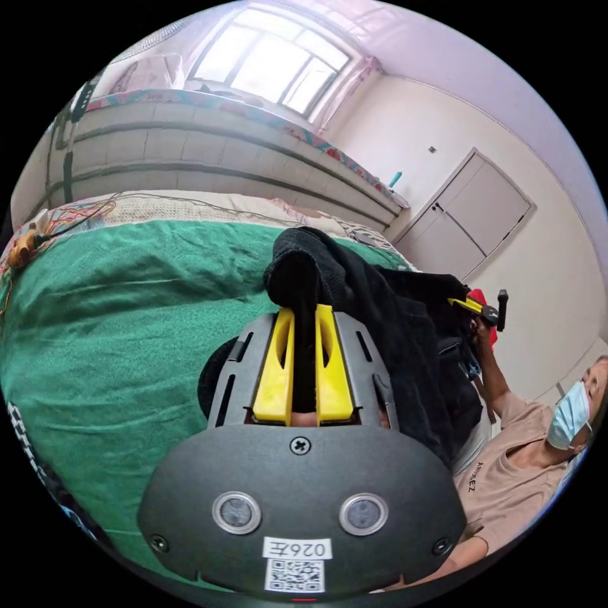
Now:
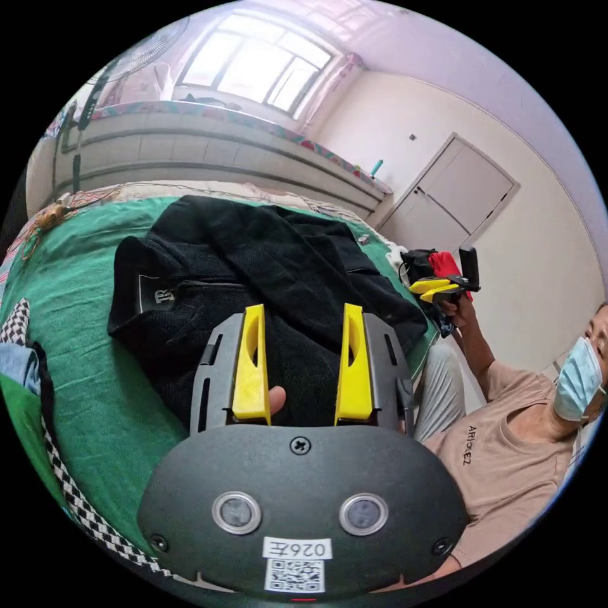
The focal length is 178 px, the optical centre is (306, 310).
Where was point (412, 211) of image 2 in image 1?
[429, 229]
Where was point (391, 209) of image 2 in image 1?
[408, 225]
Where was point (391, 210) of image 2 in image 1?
[408, 226]
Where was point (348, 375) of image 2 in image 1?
moved
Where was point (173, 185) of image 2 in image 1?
[186, 199]
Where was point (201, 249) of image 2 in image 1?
hidden
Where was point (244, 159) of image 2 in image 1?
[265, 166]
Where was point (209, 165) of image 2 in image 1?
[225, 170]
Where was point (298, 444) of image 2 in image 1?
on the gripper
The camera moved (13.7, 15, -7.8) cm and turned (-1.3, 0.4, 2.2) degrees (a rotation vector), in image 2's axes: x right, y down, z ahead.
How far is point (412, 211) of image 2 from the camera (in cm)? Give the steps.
In image 1: (429, 229)
Lens distortion: too large to triangulate
Estimated depth ≈ 193.6 cm
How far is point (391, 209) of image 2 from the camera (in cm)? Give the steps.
In image 1: (408, 225)
Lens distortion: too large to triangulate
Estimated depth ≈ 213.4 cm
